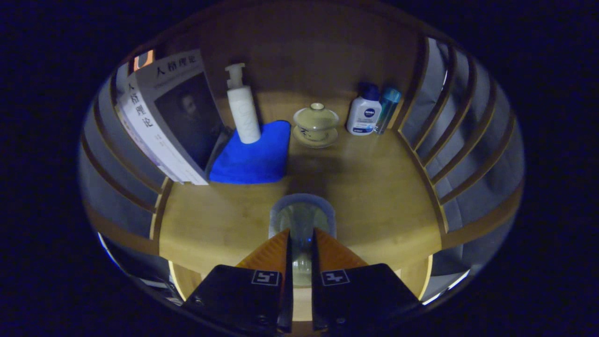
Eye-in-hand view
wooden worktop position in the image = 374,196
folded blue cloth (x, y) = 252,157
